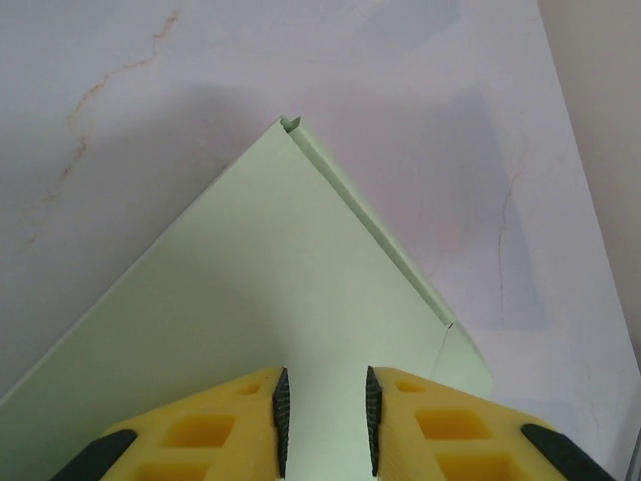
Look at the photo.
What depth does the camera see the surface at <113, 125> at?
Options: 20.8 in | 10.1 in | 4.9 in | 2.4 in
4.9 in
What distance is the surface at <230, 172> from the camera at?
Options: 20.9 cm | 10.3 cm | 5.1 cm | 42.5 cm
10.3 cm
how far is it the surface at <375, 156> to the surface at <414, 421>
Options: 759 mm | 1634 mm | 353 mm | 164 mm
164 mm
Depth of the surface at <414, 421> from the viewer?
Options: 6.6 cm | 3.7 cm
6.6 cm
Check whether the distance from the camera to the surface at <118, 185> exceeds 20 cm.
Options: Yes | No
No
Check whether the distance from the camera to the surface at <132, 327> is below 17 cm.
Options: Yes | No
Yes
